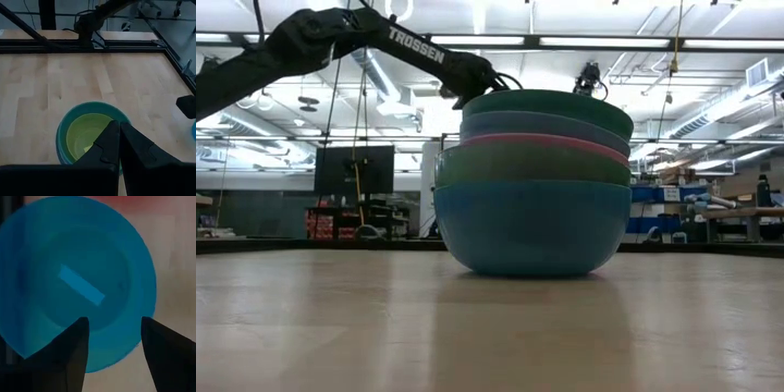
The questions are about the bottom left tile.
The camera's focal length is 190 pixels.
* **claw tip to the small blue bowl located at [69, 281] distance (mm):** 62
